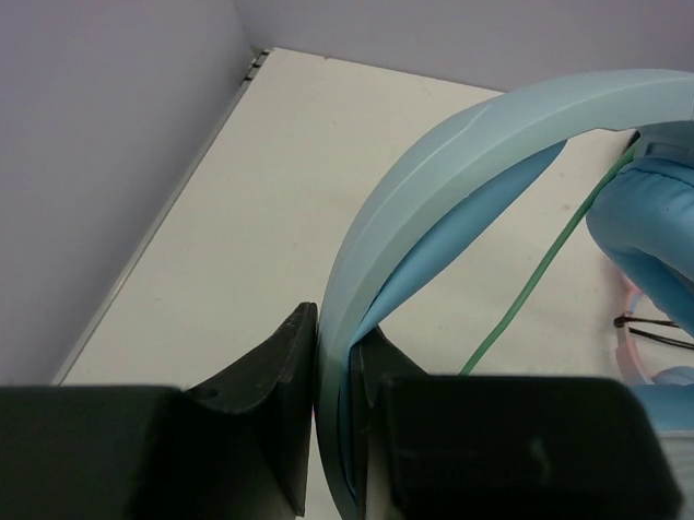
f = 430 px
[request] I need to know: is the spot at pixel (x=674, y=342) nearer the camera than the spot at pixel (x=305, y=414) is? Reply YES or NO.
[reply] NO
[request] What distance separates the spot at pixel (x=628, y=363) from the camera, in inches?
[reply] 14.8
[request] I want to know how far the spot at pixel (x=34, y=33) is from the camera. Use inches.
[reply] 15.1
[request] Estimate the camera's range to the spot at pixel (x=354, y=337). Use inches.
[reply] 4.0
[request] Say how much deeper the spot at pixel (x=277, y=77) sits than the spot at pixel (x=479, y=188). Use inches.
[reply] 21.5
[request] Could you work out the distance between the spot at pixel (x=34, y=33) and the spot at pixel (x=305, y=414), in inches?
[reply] 17.9
